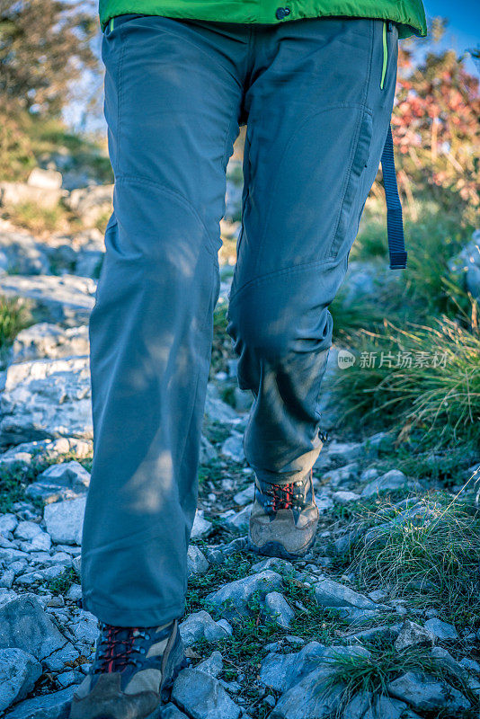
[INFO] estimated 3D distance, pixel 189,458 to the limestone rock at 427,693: 0.47 m
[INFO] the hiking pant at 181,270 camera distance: 1.25 m
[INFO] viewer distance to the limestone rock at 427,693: 1.25 m
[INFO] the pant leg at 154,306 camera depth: 1.24 m
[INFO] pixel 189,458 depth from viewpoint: 1.30 m
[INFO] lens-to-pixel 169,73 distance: 1.33 m
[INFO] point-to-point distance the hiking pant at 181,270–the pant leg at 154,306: 0.07 m
